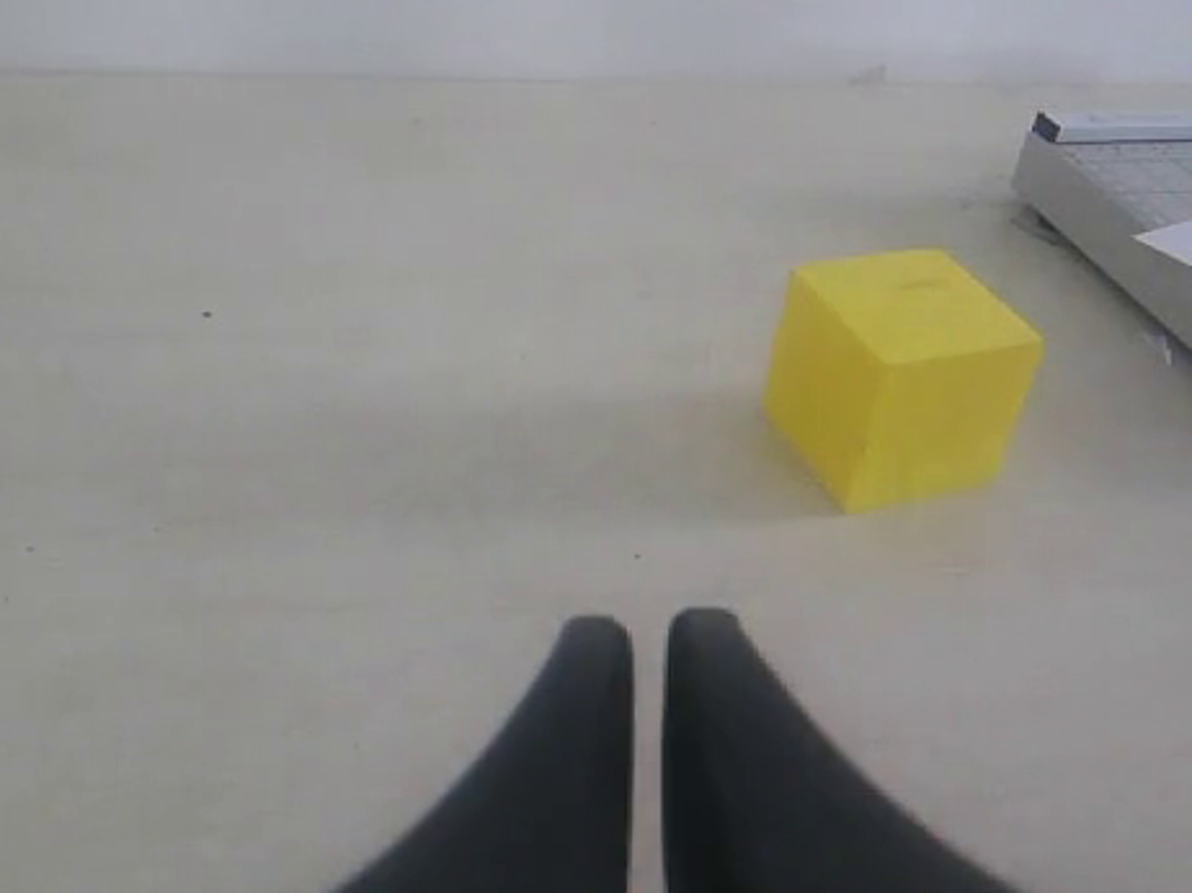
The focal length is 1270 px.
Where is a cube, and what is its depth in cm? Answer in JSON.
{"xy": [901, 378], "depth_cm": 37.4}
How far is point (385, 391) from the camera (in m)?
0.421
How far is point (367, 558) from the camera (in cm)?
35.6
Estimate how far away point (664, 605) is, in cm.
35.8
